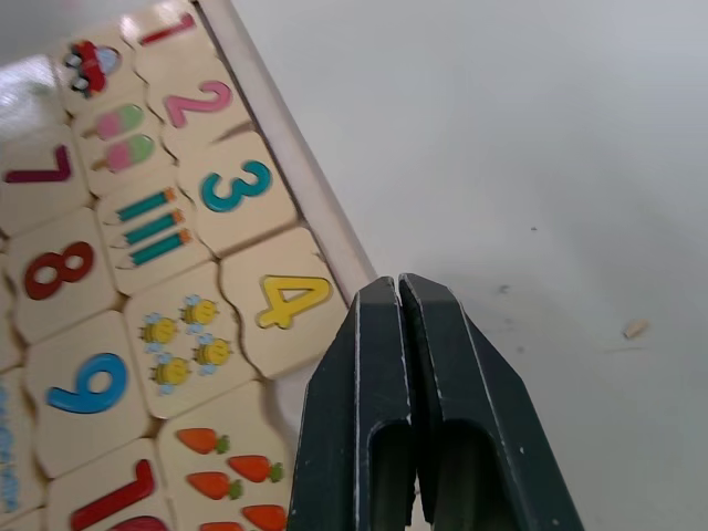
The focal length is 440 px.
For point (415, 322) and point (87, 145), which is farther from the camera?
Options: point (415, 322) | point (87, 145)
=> point (87, 145)
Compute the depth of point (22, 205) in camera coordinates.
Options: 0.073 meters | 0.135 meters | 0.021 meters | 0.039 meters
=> 0.135 meters
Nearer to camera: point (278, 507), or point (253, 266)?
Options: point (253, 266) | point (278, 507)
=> point (278, 507)
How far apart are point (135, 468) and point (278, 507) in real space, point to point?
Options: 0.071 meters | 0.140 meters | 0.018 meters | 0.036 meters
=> 0.036 meters
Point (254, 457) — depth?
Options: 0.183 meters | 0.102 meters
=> 0.102 meters
